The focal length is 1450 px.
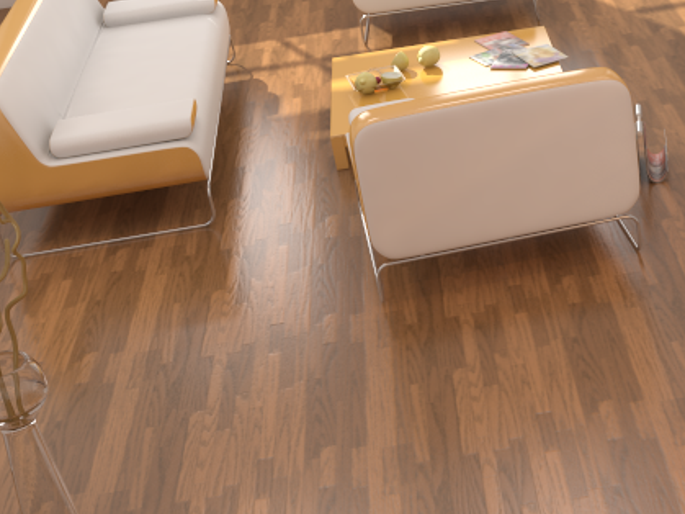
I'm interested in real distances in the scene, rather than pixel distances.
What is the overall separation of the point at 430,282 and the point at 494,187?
0.46m

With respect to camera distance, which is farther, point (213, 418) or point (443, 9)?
point (443, 9)

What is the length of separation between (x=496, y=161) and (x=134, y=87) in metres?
2.10

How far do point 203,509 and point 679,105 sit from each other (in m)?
2.98

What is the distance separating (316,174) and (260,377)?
1587 millimetres

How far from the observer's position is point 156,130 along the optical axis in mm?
5583

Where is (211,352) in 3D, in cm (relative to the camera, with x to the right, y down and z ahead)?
(-42, 31, 480)

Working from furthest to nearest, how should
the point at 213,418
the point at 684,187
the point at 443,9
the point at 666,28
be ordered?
1. the point at 443,9
2. the point at 666,28
3. the point at 684,187
4. the point at 213,418

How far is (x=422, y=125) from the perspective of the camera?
15.0ft

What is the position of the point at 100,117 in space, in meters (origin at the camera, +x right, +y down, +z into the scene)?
(-0.92, -0.53, 5.75)

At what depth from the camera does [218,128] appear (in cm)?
668

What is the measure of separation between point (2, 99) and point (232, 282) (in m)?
1.12

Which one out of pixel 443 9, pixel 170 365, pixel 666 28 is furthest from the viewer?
pixel 443 9

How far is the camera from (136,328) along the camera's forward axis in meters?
5.05

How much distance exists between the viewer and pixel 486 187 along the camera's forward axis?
15.4 ft

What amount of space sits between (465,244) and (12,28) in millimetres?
2427

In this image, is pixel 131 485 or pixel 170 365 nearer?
pixel 131 485

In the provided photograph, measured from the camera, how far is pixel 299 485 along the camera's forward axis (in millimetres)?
4016

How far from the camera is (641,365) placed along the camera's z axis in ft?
13.9

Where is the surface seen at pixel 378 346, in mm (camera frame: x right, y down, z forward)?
(115, 284, 4631)

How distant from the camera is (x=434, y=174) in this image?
15.3 feet

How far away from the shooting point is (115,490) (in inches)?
164

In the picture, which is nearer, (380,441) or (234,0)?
(380,441)
